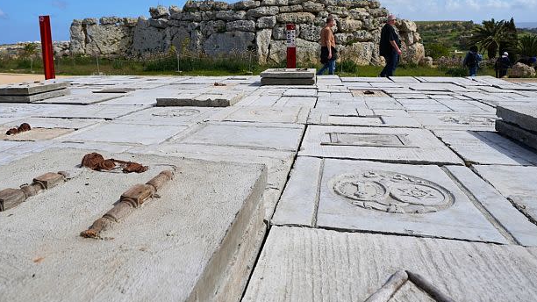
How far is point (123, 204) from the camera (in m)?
1.858
